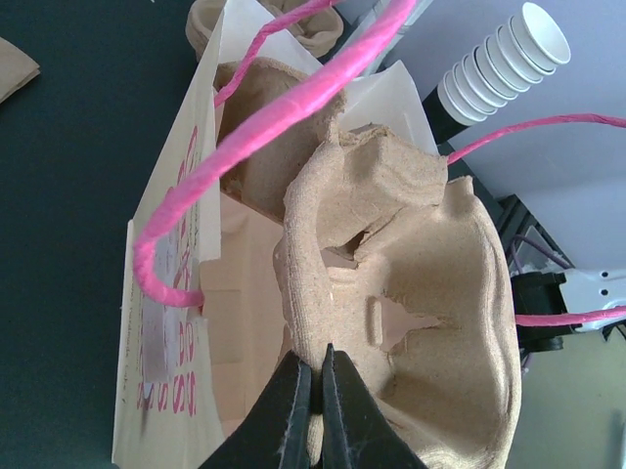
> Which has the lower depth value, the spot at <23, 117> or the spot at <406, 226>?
the spot at <406, 226>
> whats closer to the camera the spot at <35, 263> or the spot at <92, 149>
the spot at <35, 263>
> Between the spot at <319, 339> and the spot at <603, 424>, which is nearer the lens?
the spot at <319, 339>
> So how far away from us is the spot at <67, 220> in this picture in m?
0.344 m
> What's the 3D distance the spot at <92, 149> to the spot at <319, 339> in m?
0.383 m
